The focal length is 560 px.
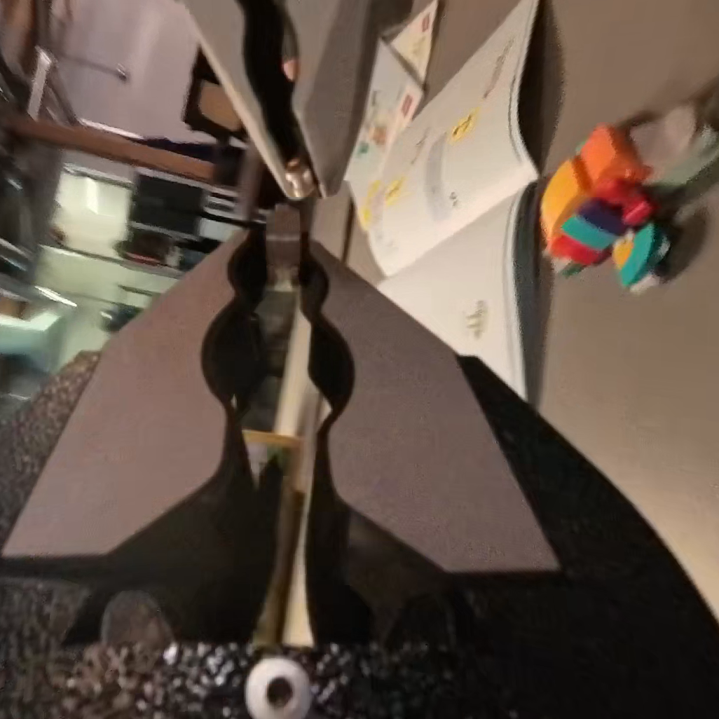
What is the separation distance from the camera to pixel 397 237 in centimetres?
39.5

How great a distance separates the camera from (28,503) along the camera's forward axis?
6.7 centimetres

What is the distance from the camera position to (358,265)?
50.8 cm

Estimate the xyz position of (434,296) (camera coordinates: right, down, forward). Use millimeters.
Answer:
(40, -38, 330)

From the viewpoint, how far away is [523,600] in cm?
6.7

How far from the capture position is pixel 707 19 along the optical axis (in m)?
0.20

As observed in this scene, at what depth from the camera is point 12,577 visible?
6.0cm

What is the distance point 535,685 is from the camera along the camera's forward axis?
0.06 metres

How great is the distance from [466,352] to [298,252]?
0.18 m

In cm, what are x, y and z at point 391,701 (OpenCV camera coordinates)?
(0.2, 2.9, 5.4)

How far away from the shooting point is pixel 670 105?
0.21 metres

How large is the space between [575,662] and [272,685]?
1.19 inches

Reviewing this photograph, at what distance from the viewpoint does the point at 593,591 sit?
0.07 metres

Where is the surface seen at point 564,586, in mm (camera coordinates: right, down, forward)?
(22, 24, 70)

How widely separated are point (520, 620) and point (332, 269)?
0.240ft
